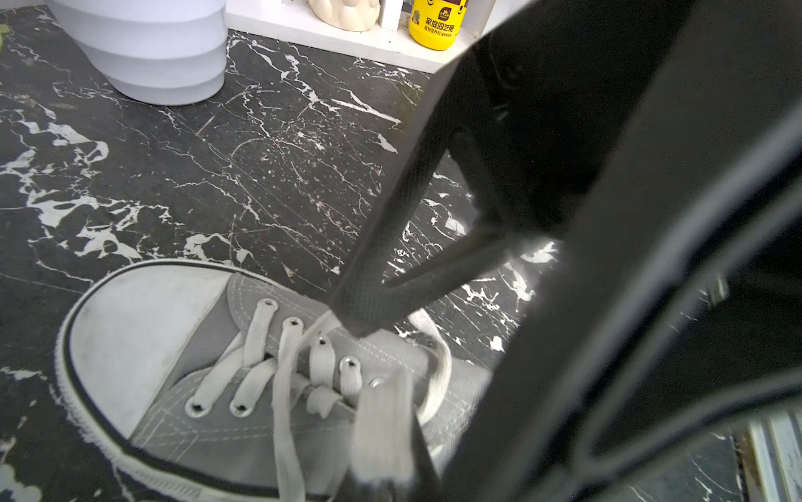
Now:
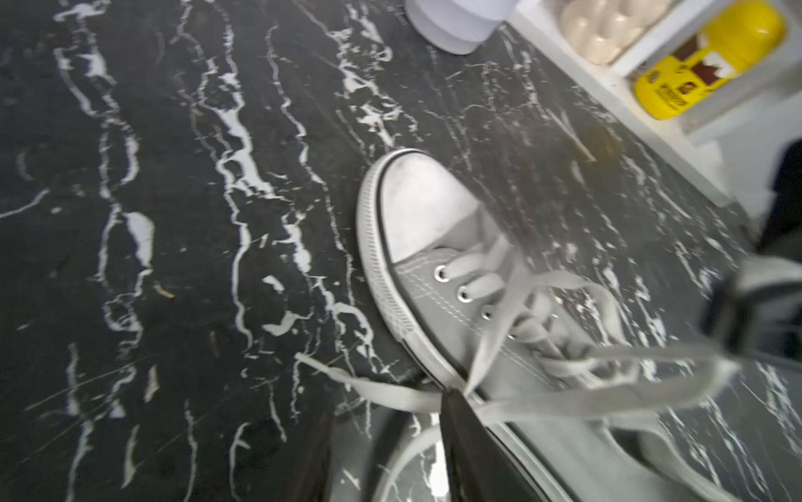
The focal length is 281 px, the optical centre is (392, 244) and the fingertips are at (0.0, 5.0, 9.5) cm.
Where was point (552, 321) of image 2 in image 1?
[341, 373]
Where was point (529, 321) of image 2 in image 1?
[312, 393]
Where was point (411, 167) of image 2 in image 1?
[104, 305]
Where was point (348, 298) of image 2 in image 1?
[126, 496]
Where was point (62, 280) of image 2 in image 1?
out of view
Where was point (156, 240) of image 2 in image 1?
out of view
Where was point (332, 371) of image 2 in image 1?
out of view
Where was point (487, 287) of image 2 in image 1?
[256, 384]
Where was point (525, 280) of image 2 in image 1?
[294, 343]
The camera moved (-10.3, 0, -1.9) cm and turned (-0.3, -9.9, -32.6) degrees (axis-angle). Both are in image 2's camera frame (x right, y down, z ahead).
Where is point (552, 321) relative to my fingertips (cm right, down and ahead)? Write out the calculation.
Same point in image 1: (341, 373)
Lens distortion: small
With the camera's turn undone = (341, 373) rotated by (0.3, 9.9, 32.6) degrees = (329, 334)
Shift in x = 329 − 552 = -223 px
Pixels from centre = 329 − 392 = -63 px
Depth = (focal length × move right − pixels from centre × move ahead) ÷ shift = (281 × (-10.3) − (-63) × (-1.9)) ÷ (-223) = (-2894.3 − 119.7) ÷ (-223) = -3014 ÷ (-223) = 13.5 cm
Right of the camera ≈ 7.7 cm
Down from the camera ≈ 3.5 cm
Offset = (right, down, depth) − fingertips = (7.7, 3.5, 13.5) − (0.0, 5.0, 9.5) = (7.7, -1.5, 4.0) cm
Between the fingers? no
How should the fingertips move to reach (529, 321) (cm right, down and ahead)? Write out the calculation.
Same point in image 1: (312, 393)
Lens distortion: small
With the camera's turn undone = (312, 393) rotated by (0.3, 9.9, 32.6) degrees = (298, 333)
Shift in x = 298 − 529 = -231 px
Pixels from centre = 298 − 392 = -94 px
Depth = (focal length × move right − pixels from centre × move ahead) ÷ shift = (281 × (-10.3) − (-94) × (-1.9)) ÷ (-231) = (-2894.3 − 178.6) ÷ (-231) = -3072.9 ÷ (-231) = 13.3 cm
Right of the camera ≈ 6.5 cm
Down from the camera ≈ 3.4 cm
Offset = (right, down, depth) − fingertips = (6.5, 3.4, 13.3) − (0.0, 5.0, 9.5) = (6.5, -1.6, 3.8) cm
Between the fingers? no
